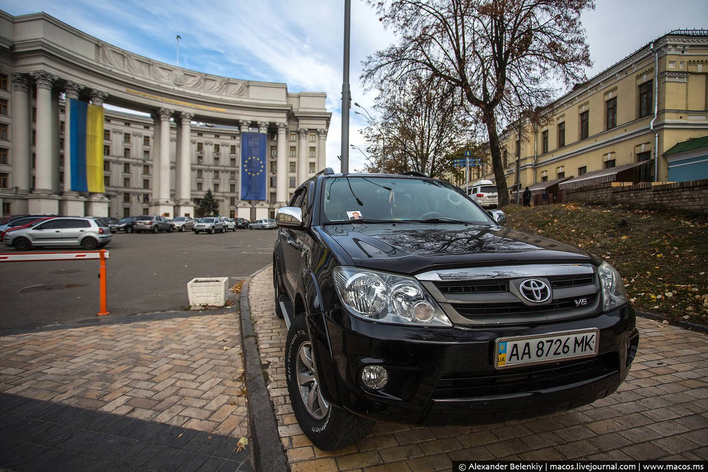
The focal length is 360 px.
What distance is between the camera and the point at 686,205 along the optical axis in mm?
8547

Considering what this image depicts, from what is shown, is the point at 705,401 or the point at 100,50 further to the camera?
the point at 100,50

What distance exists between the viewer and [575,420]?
248 cm

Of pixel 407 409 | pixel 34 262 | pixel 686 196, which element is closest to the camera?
pixel 407 409

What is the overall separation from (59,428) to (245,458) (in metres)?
1.43

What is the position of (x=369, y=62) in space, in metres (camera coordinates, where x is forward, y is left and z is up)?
(16.09, -0.72, 7.80)

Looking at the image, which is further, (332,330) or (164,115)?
(164,115)

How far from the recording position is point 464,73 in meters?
15.2

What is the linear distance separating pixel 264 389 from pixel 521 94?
1617 cm

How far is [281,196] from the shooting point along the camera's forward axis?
67.5 metres

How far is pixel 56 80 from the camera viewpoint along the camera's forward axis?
138ft

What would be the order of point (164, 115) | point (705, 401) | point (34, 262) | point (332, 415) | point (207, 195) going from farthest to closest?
1. point (207, 195)
2. point (164, 115)
3. point (34, 262)
4. point (705, 401)
5. point (332, 415)

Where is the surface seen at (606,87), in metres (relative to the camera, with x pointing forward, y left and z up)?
(24.84, -17.51, 10.27)

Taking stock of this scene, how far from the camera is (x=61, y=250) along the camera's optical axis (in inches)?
671

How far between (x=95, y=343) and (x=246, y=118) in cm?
6377

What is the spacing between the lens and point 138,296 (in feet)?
23.3

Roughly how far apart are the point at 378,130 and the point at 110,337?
65.7 feet

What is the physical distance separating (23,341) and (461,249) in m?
5.31

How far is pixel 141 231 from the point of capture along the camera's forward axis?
119ft

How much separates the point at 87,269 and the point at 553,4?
19.3 metres

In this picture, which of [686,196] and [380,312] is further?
[686,196]

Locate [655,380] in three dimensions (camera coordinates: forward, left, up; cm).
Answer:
(307, -259, -124)

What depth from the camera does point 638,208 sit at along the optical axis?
9797 millimetres
